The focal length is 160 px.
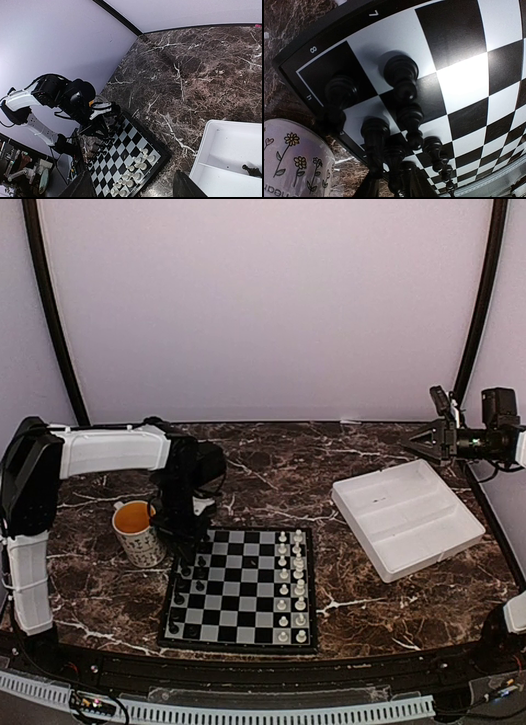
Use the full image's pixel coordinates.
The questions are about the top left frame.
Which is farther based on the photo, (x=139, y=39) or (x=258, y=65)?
(x=139, y=39)

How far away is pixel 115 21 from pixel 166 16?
382mm

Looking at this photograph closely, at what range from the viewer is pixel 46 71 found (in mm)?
789

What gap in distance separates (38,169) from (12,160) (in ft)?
0.784

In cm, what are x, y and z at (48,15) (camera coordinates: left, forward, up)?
(46.0, 71.1, 46.4)

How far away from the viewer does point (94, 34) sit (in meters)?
0.852

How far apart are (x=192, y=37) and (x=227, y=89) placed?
0.271m

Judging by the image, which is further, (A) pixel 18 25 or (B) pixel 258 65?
(A) pixel 18 25

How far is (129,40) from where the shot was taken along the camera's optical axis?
95.0 cm

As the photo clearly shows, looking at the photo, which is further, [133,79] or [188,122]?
[133,79]

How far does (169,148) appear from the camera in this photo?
0.361m

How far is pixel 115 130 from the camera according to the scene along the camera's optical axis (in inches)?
21.25

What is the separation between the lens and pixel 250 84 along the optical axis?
26.9 centimetres

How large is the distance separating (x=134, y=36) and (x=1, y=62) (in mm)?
825

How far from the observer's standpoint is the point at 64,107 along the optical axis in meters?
0.429

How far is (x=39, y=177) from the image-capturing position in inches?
39.74

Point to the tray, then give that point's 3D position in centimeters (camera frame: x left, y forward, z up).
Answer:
[228, 142], at (-18.4, 25.3, -8.2)

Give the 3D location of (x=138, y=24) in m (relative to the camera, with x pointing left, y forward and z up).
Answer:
(-0.046, 0.856, 0.434)
